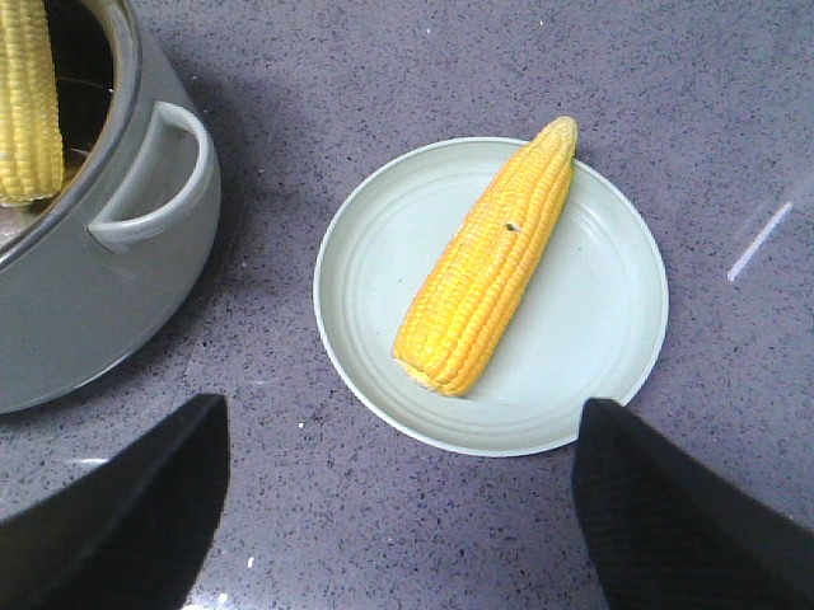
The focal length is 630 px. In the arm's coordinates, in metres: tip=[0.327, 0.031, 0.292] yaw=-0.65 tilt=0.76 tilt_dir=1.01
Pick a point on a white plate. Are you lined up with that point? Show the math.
White plate: pixel (583, 337)
Where the gripper would land if lowered straight down: (431, 511)
Gap right in the picture ≈ 0.085 m
Gap up in the picture ≈ 0.093 m
Picture right, in the arm's axes = (cos(yaw), sin(yaw)) = (cos(-0.65), sin(-0.65)) = (0.796, -0.605)
Picture up, in the arm's axes = (-sin(yaw), cos(yaw)) = (0.605, 0.796)
Move = gap right × picture right + gap up × picture up = 0.085 × (0.796, -0.605) + 0.093 × (0.605, 0.796) = (0.124, 0.023) m
Target = tip + move = (0.327, 0.031) + (0.124, 0.023) = (0.451, 0.054) m
Distance to move = √(0.124² + 0.023²) = 0.126 m
Lined up (within 0.02 m)? 0.126 ≥ 0.02, so no
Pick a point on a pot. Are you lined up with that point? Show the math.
Pot: pixel (103, 261)
Where the gripper would land if lowered straight down: (431, 511)
Gap right in the picture ≈ -0.144 m
Gap up in the picture ≈ 0.099 m
Picture right, in the arm's axes = (cos(yaw), sin(yaw)) = (cos(-0.65), sin(-0.65)) = (0.796, -0.605)
Picture up, in the arm's axes = (-sin(yaw), cos(yaw)) = (0.605, 0.796)
Move = gap right × picture right + gap up × picture up = -0.144 × (0.796, -0.605) + 0.099 × (0.605, 0.796) = (-0.055, 0.166) m
Target = tip + move = (0.327, 0.031) + (-0.055, 0.166) = (0.272, 0.197) m
Distance to move = √((-0.055)² + 0.166²) = 0.175 m
Lined up (within 0.02 m)? 0.175 ≥ 0.02, so no
